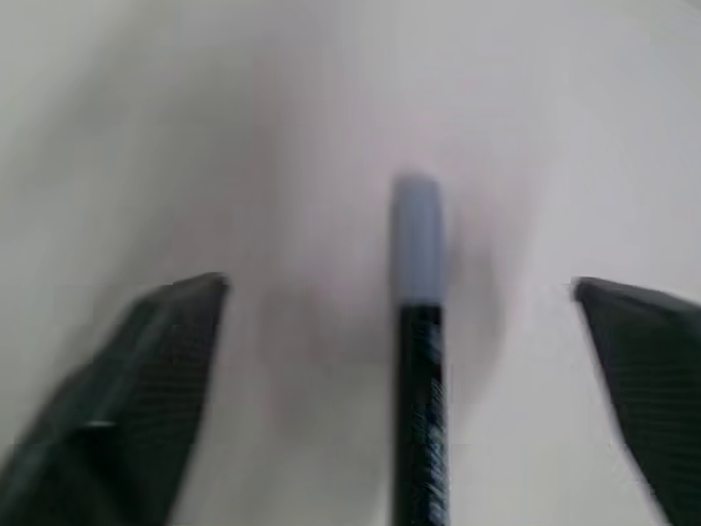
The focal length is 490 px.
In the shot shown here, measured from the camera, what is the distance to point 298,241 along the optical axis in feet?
0.383

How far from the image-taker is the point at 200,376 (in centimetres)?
8.1

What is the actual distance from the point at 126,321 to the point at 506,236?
3.80 inches

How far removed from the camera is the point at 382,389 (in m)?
0.112

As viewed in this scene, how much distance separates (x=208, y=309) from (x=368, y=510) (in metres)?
0.053

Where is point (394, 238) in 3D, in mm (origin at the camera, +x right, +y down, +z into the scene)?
(11, -6, 123)

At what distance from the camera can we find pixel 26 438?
0.185 ft

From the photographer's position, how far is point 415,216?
4.86 inches

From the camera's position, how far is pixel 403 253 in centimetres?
12.1

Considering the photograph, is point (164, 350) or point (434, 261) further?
point (434, 261)

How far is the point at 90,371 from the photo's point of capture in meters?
0.061

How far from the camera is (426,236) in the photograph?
0.398 ft

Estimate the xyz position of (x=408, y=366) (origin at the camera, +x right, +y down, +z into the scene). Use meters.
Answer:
(0.012, 0.021, 0.101)

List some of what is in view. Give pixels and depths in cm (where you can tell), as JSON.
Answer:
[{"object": "grey cap", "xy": [415, 238], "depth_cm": 12.1}, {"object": "marker", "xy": [418, 391], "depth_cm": 10.1}, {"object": "pale desk", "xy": [122, 115]}]

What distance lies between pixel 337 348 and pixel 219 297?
0.104 feet

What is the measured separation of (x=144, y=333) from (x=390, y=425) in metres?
0.062

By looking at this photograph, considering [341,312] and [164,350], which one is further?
[341,312]
